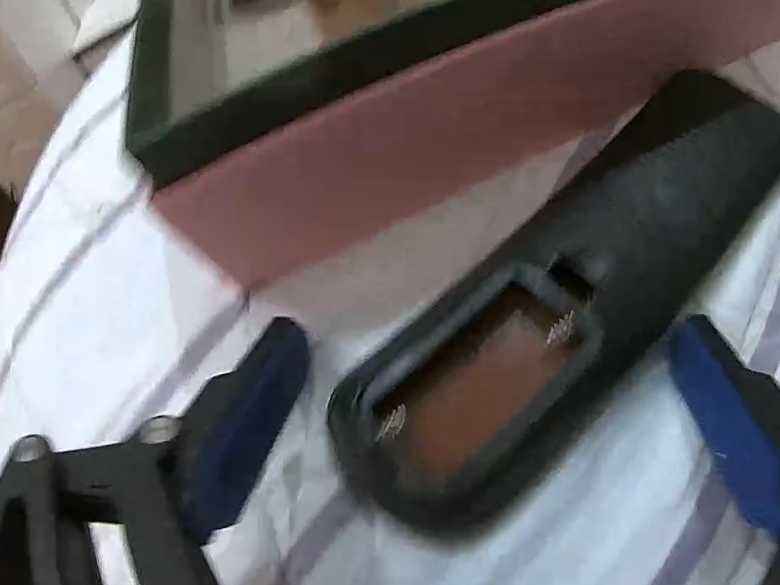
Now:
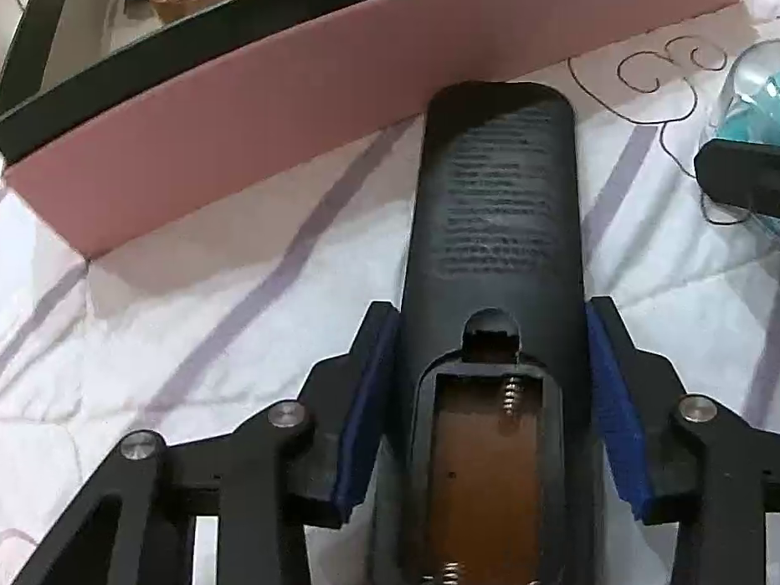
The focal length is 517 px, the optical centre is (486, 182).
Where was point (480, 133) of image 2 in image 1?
[699, 137]
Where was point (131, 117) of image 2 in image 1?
[326, 129]
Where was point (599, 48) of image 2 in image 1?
[769, 44]
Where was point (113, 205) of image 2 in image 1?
[287, 231]
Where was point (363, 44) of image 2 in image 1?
[586, 44]
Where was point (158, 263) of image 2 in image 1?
[346, 293]
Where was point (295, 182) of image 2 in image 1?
[502, 194]
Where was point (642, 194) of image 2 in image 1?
out of view
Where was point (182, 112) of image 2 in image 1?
[387, 122]
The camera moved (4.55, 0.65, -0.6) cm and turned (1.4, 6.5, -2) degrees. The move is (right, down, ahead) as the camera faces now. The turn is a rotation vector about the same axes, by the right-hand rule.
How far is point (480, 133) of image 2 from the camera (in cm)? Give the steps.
Same point in image 1: (699, 137)
Lens distortion: too large to triangulate
Depth ≈ 14.7 cm
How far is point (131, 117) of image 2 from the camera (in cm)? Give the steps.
Same point in image 1: (326, 129)
Lens distortion: too large to triangulate
Depth ≈ 11.1 cm
